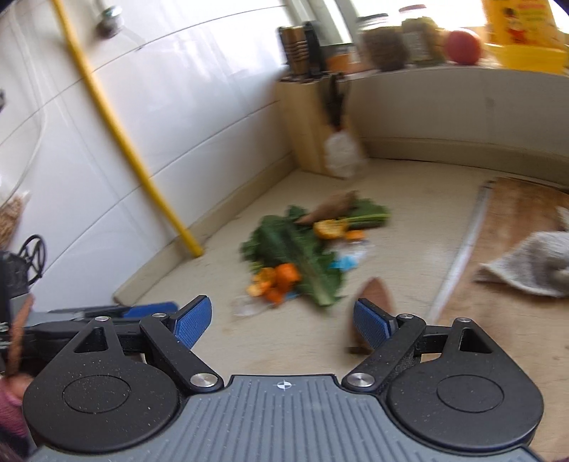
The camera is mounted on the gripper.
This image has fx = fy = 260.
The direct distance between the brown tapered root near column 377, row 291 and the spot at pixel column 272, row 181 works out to 16 in.
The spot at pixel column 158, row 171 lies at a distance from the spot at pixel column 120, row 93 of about 7 in.
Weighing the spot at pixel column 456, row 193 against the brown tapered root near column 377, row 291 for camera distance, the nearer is the brown tapered root near column 377, row 291.
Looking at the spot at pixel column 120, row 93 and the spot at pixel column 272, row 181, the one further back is the spot at pixel column 272, row 181.
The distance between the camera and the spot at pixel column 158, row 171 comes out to 17 in.
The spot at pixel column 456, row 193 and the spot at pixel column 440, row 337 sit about 13 in from each other.
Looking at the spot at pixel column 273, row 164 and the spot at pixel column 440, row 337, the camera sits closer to the spot at pixel column 440, row 337.
